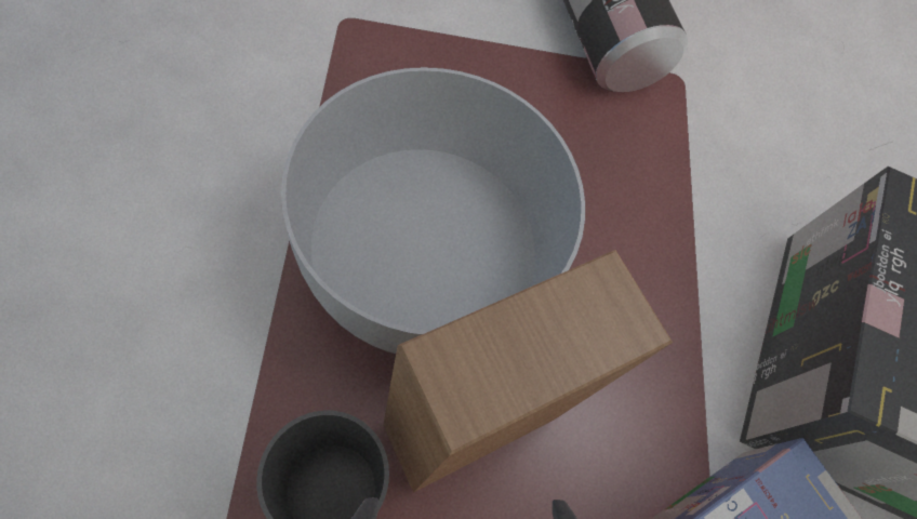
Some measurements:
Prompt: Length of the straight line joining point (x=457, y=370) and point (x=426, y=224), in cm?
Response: 16.2

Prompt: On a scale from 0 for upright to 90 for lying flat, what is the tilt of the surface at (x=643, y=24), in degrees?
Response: 73

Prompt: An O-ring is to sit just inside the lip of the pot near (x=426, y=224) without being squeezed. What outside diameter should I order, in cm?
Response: 12.5

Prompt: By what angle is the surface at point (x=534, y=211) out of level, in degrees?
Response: 76

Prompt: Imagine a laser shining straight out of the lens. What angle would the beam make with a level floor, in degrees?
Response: 65

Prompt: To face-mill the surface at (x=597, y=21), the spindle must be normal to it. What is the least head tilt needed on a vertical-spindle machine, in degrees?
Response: 64

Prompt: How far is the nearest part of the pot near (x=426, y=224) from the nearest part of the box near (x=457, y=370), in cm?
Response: 0.7

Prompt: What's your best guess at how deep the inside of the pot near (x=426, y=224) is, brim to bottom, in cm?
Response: 5.6

